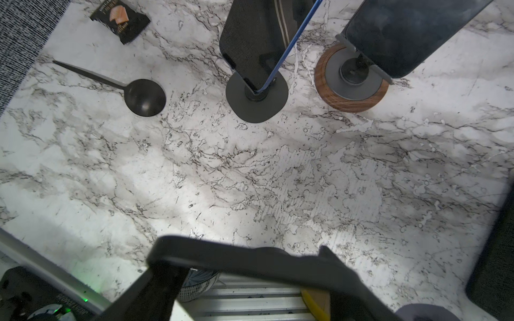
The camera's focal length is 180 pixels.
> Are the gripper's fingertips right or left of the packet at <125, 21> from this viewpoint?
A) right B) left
A
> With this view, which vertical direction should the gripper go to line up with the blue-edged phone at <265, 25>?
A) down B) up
B
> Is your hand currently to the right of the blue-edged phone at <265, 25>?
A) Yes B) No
B
